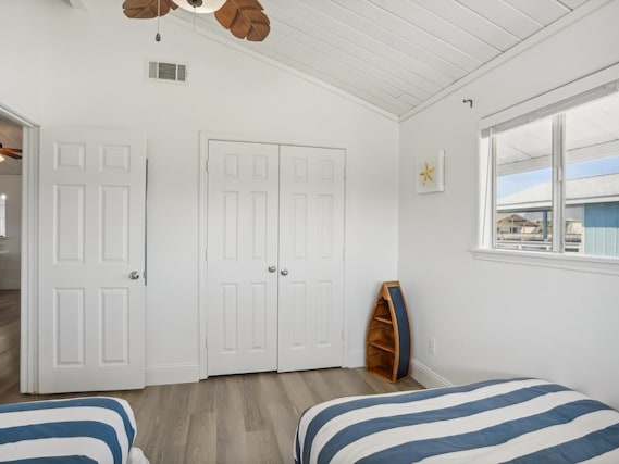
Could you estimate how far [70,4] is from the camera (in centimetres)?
248

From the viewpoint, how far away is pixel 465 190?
94.9 inches

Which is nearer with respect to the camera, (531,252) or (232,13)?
(232,13)

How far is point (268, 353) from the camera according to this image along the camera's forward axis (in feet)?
9.55

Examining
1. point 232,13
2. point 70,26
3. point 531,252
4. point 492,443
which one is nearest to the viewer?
point 492,443

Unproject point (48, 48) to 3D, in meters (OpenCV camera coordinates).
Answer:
(-2.03, -1.43, 2.42)

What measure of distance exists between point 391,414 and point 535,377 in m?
1.04

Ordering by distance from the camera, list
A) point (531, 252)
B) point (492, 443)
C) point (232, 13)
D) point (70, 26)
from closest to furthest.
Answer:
point (492, 443)
point (232, 13)
point (531, 252)
point (70, 26)

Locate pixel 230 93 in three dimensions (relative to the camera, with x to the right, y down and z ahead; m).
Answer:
(-0.70, -1.21, 2.82)

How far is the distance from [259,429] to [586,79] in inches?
104

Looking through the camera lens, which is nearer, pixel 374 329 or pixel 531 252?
pixel 531 252

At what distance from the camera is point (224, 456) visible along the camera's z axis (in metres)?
1.82

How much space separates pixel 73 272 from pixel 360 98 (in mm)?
2875

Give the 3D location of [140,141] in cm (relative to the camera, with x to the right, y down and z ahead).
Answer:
(-133, -71, 249)

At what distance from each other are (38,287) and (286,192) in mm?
2089

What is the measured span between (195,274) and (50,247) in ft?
3.55

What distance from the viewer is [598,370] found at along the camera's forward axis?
5.11 feet

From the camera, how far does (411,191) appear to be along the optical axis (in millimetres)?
3035

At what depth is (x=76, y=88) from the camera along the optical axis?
2495 millimetres

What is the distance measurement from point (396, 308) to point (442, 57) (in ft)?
6.55

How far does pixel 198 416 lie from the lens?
7.20ft

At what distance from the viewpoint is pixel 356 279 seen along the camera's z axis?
314cm

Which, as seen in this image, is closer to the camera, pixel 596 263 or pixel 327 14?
pixel 596 263
